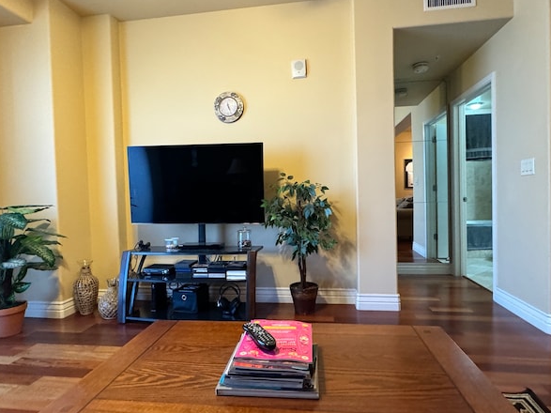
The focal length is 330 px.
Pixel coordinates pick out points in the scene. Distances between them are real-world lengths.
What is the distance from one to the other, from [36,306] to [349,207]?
288 cm

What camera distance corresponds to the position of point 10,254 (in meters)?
2.43

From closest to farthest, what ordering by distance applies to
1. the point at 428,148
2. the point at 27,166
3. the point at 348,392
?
the point at 348,392 → the point at 27,166 → the point at 428,148

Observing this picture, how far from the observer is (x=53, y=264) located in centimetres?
248

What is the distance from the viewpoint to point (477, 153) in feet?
14.7

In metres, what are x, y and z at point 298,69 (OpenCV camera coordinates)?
(0.21, -1.22, 2.95)

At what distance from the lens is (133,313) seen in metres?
2.77

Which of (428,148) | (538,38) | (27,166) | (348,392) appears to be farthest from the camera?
(428,148)

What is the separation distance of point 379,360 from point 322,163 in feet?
6.89

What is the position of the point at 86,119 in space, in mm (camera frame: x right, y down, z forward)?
(-1793, -825, 3125)

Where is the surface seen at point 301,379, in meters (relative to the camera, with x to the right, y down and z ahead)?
(0.07, 0.47, 0.90)

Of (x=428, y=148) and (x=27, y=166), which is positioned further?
(x=428, y=148)

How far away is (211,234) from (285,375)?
233cm

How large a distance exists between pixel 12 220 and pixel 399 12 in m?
3.31

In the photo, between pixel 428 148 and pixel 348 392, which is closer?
pixel 348 392

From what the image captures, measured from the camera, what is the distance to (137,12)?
9.95ft

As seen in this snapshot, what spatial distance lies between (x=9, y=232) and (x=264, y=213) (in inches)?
73.5

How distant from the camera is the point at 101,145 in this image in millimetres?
3125

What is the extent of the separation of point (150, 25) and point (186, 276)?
7.85ft

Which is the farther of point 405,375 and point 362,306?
point 362,306

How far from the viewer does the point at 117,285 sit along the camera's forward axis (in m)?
2.85

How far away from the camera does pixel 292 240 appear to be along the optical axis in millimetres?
2677

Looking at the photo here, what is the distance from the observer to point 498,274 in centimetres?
296
